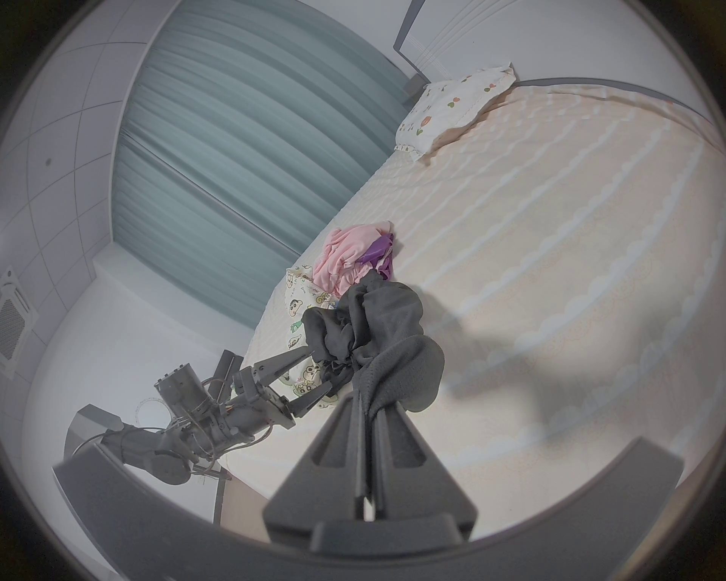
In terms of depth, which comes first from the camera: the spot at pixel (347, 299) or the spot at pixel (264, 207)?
spot at pixel (347, 299)
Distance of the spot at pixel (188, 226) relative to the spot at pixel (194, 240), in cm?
17.2
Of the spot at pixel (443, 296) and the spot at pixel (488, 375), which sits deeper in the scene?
spot at pixel (443, 296)
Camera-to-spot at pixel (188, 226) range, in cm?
157.8
